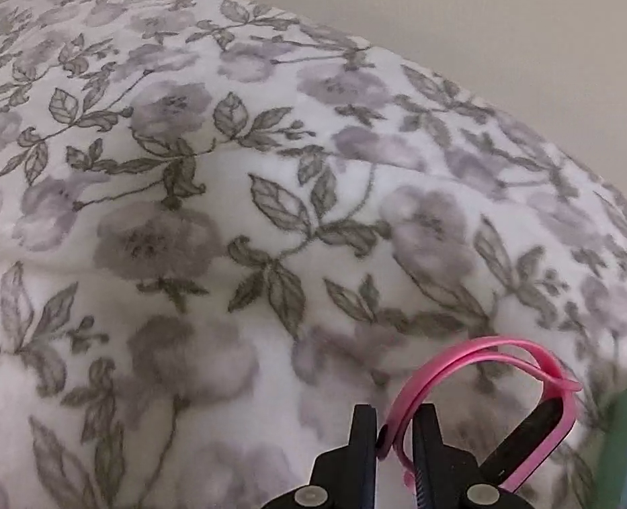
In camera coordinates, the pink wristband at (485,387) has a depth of 0.208 meters.
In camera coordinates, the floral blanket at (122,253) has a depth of 0.220 meters.
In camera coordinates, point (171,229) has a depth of 0.233 meters.
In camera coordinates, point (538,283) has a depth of 0.251 meters.
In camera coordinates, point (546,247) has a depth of 0.268 meters.
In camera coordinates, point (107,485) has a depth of 0.156 meters.
